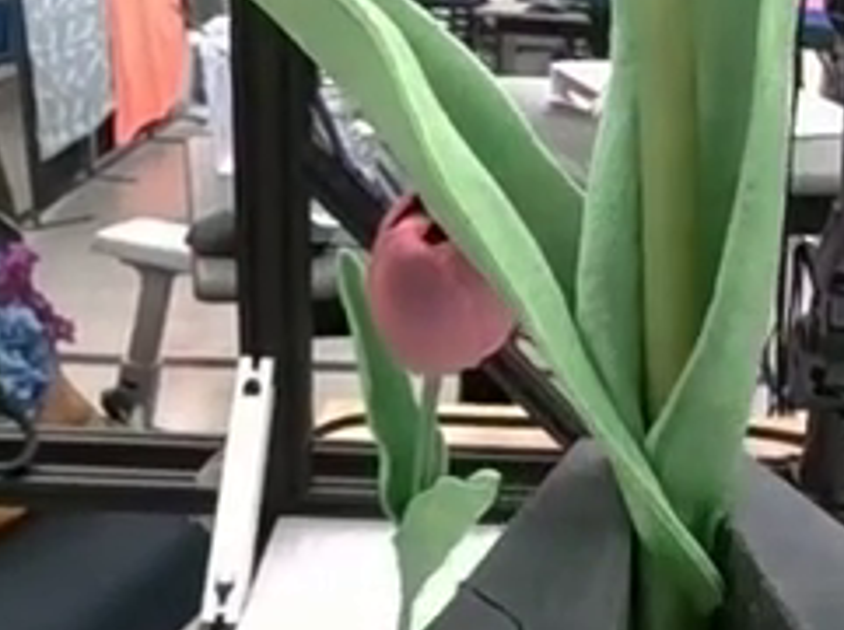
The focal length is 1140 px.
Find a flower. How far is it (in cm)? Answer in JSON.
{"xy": [443, 313], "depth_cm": 22.5}
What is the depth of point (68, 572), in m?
1.10
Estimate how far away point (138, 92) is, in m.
4.86
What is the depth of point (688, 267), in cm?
9.6
